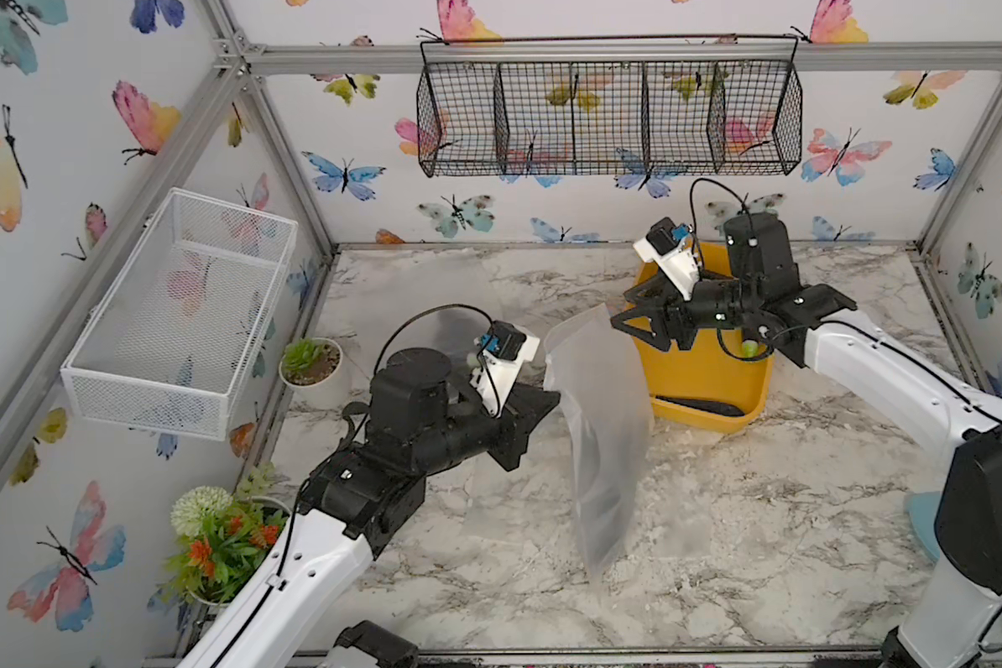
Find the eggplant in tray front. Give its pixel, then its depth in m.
(715, 408), 0.961 m
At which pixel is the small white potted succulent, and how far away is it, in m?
(307, 367), 0.947 m
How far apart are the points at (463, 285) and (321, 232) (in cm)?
29.9
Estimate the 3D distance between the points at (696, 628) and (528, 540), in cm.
24.9
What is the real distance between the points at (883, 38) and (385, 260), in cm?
93.4
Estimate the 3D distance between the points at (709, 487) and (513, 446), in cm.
40.4
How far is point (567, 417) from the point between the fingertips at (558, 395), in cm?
2.8
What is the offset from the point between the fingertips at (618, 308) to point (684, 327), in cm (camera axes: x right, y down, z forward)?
7.5, 2.2, -7.4
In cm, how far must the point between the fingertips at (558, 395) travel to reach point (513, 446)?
11.0
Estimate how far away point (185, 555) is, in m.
0.677
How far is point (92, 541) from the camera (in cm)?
71.3
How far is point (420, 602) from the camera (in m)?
0.827
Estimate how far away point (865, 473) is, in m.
0.940
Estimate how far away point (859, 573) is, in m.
0.851
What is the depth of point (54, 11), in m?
0.678
